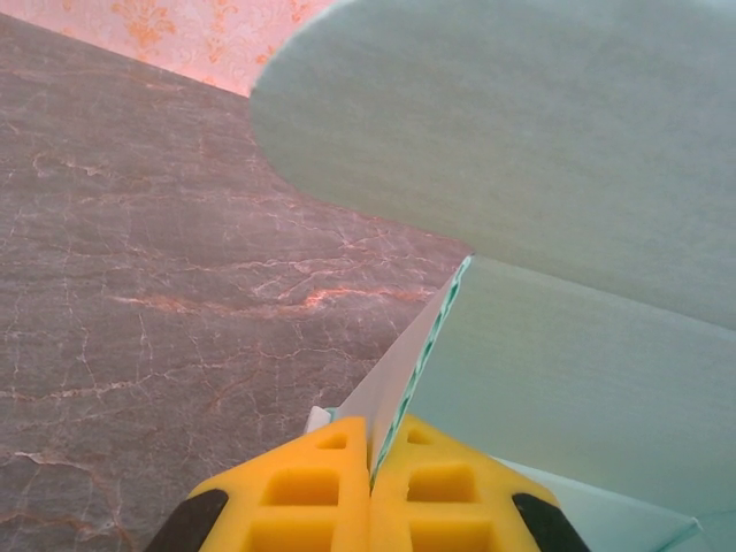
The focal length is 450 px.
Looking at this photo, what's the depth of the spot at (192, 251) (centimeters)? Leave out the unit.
25.4
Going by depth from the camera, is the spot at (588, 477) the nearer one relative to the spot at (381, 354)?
yep
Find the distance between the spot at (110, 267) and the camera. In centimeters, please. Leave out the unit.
22.5
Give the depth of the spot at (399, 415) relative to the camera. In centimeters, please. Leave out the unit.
7.4
